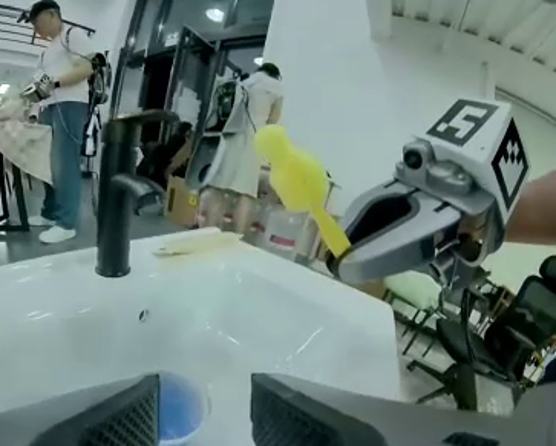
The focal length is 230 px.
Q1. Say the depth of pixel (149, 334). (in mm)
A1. 183

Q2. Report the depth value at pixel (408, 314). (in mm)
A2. 2206

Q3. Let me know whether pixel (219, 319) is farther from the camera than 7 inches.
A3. yes

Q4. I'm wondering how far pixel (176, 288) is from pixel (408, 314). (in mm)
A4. 2564

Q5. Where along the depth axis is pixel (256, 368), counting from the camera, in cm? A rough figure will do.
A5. 20

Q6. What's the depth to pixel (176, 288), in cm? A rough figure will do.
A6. 27

